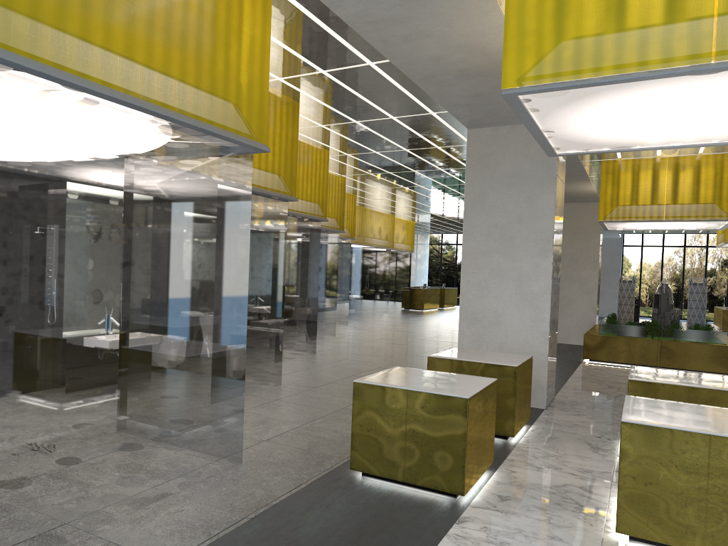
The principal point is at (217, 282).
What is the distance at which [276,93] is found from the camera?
38.9 ft

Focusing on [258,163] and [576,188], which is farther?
[576,188]

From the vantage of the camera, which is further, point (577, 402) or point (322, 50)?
point (577, 402)

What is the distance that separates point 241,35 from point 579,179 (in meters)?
14.9

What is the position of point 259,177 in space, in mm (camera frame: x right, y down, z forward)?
(810, -1979, 11450)

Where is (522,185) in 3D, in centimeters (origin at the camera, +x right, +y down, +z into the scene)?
(583, -185, 1156)

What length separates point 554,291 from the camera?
462 inches

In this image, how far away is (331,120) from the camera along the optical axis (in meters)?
14.0

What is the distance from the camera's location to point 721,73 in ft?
16.2

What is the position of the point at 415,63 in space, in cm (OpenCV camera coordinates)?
(279, -305, 846)

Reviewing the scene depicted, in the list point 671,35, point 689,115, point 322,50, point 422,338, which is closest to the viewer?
point 671,35

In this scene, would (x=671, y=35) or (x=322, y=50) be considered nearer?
(x=671, y=35)

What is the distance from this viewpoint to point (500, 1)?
661cm

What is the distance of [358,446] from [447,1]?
16.5 ft

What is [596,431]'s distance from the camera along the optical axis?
977 centimetres

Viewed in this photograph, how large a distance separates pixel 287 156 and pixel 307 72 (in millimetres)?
2028

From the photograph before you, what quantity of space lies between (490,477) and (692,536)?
2.22 meters

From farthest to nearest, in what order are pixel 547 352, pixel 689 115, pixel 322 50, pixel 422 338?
pixel 422 338 > pixel 547 352 > pixel 322 50 > pixel 689 115

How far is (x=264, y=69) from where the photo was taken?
733 cm

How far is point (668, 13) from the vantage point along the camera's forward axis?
492 centimetres

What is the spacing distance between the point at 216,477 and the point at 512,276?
773 cm

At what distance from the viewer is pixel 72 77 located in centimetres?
488

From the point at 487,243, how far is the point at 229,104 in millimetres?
7392
